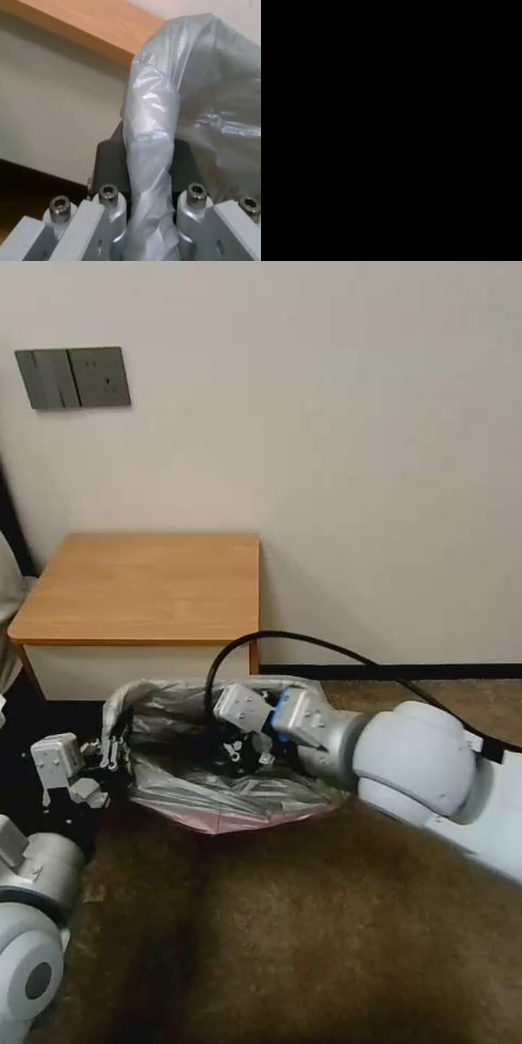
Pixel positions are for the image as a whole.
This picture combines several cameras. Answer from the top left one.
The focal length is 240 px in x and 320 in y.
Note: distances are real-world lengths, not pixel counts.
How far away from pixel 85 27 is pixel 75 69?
3.8cm

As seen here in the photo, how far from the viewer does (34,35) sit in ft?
0.76

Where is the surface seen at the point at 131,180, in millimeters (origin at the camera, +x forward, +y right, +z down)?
(107, 0, 16)

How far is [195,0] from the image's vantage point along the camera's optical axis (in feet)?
1.87

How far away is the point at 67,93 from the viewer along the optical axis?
264mm

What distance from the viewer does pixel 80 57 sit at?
24.4 cm

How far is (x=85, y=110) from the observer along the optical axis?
0.911 feet

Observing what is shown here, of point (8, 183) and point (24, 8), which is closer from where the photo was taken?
point (24, 8)

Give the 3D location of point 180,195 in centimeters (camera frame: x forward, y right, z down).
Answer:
(10.4, 2.1, 2.1)

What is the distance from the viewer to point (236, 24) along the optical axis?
0.60 meters

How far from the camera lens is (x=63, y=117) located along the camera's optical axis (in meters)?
0.28

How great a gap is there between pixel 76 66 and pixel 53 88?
34 mm

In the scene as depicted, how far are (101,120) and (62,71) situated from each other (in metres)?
0.06

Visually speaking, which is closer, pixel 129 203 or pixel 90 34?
pixel 129 203

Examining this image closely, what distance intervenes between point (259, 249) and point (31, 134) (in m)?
0.27

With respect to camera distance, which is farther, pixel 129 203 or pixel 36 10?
pixel 36 10

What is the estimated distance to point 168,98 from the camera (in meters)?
0.12
